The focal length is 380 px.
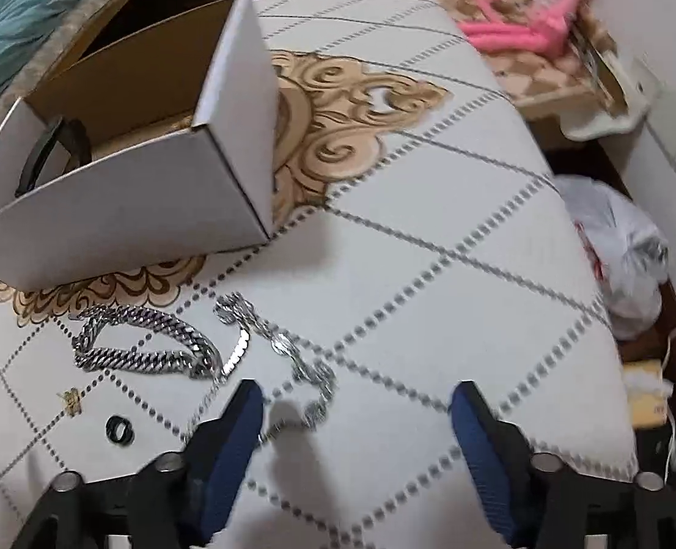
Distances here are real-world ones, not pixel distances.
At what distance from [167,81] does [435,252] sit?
0.628 feet

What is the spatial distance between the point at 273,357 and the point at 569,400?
11.6cm

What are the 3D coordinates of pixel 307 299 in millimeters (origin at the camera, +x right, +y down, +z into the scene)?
(-12, 10, 152)

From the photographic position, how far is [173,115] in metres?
0.220

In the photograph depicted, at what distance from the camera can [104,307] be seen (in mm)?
167

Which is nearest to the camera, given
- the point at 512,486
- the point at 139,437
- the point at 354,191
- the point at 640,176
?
the point at 512,486

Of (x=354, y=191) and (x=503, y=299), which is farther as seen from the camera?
(x=354, y=191)

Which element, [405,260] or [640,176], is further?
[640,176]

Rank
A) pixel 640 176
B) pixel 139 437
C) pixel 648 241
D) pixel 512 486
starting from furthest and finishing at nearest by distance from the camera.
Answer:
pixel 640 176 > pixel 648 241 > pixel 139 437 > pixel 512 486

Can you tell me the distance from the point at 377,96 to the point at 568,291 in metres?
0.147

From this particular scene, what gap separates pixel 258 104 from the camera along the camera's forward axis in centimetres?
16.3

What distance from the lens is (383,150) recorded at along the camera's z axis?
181mm

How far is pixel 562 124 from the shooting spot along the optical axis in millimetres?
492

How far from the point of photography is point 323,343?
142mm

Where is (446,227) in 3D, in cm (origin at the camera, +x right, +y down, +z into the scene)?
(4.6, -2.1, 15.6)

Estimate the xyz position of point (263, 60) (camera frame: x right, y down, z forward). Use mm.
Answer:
(-41, -114, 176)

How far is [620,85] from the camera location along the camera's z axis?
0.443 m

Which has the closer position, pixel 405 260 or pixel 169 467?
pixel 169 467

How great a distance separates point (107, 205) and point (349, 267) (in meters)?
0.102

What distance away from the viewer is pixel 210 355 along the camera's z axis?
5.74 inches

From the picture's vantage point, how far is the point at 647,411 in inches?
15.23

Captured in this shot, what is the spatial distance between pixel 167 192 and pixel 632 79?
2.346 ft
